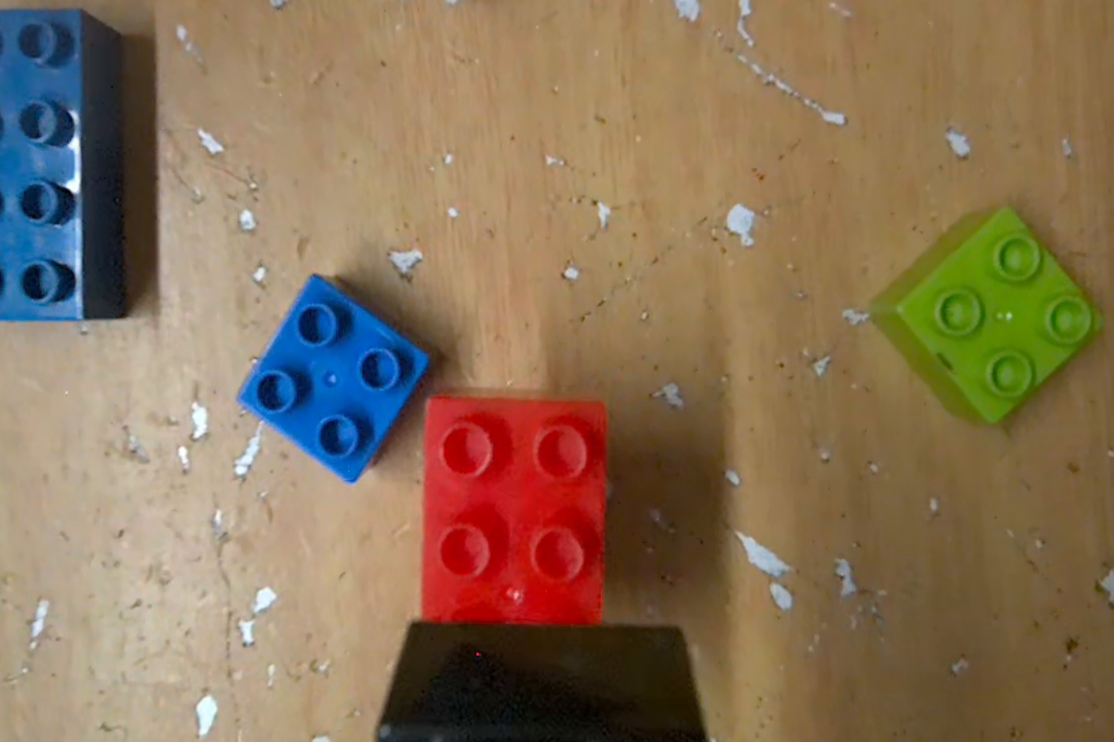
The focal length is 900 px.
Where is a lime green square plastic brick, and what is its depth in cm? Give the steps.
Position in the image: (982, 313)
Edges: (928, 249), (1044, 380)
Size in the image = √((1044 - 928)² + (380 - 249)²) = 175 px
Real size ≈ 3.4 cm
Distance from the camera = focal length · real size / size in the image = 900 · 3.4 / 175 = 17.5 cm
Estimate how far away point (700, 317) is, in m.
0.21
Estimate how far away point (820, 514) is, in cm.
21.0
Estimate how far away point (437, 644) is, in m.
0.10
